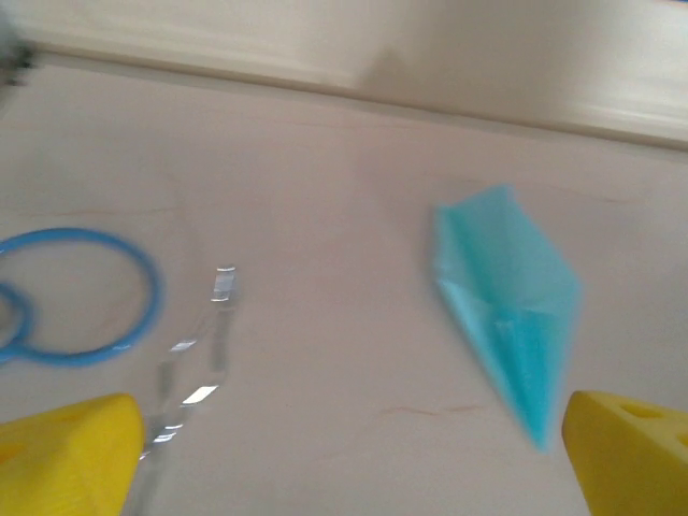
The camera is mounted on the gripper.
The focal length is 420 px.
camera distance pixel (x=568, y=119) minus pixel (x=23, y=276) ... 125 millimetres.
camera distance pixel (x=531, y=159) minus the plane seen at (x=510, y=306) ... 95 millimetres.
measured depth of pixel (x=245, y=201) ... 376 millimetres.
